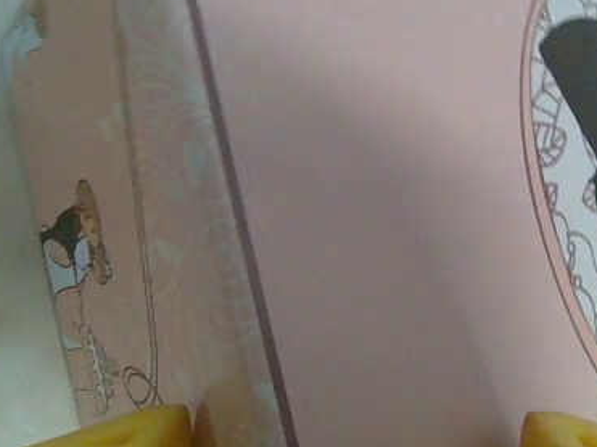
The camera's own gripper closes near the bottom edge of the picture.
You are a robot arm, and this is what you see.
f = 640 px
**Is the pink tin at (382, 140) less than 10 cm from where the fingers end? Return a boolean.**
True

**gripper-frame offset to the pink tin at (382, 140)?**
Right 0.3 cm, up 4.1 cm, forward 1.7 cm

